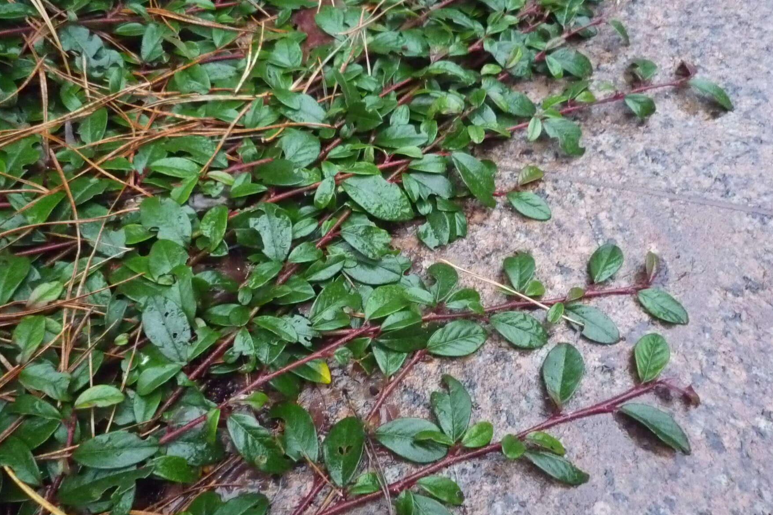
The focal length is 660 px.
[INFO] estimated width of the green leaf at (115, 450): 1.1 cm
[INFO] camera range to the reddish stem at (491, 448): 21.8 cm
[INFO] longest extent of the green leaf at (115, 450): 2.6 cm
